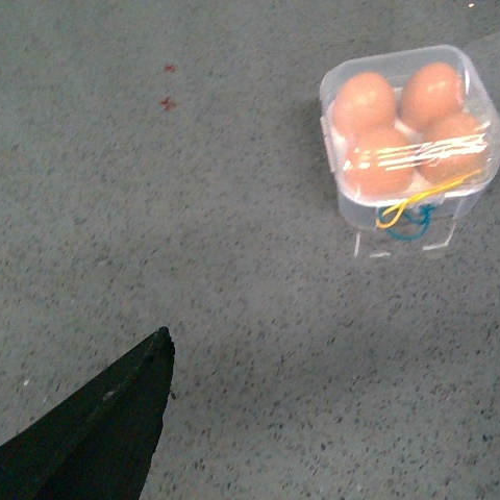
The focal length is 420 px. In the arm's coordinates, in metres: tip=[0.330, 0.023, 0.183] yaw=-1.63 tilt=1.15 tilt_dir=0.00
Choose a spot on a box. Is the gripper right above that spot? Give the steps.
Box: at (431, 179)
Spot straight below the gripper: (349, 452)
Offset right in the image ≈ 0.057 m
Offset up in the image ≈ 0.137 m
Image right, in the arm's axes = (cos(yaw), sin(yaw)) = (cos(-1.63), sin(-1.63)) = (-0.059, -0.998)
Image up, in the arm's axes = (-sin(yaw), cos(yaw)) = (0.998, -0.059)
Move = offset right × image right + offset up × image up = 0.057 × (-0.059, -0.998) + 0.137 × (0.998, -0.059) = (0.133, -0.065) m
New position = tip + move = (0.330, 0.023) + (0.133, -0.065) = (0.463, -0.042) m
Length of the move = √(0.133² + (-0.065)²) = 0.148 m
Lined up (within 0.02 m)? 0.148 ≥ 0.02, so no
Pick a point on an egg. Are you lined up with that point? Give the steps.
Egg: at (433, 93)
Spot straight below the gripper: (349, 452)
Offset right in the image ≈ 0.065 m
Offset up in the image ≈ 0.190 m
Image right, in the arm's axes = (cos(yaw), sin(yaw)) = (cos(-1.63), sin(-1.63)) = (-0.059, -0.998)
Image up, in the arm's axes = (-sin(yaw), cos(yaw)) = (0.998, -0.059)
Move = offset right × image right + offset up × image up = 0.065 × (-0.059, -0.998) + 0.190 × (0.998, -0.059) = (0.186, -0.076) m
New position = tip + move = (0.330, 0.023) + (0.186, -0.076) = (0.516, -0.053) m
Length of the move = √(0.186² + (-0.076)²) = 0.201 m
Lined up (within 0.02 m)? 0.201 ≥ 0.02, so no
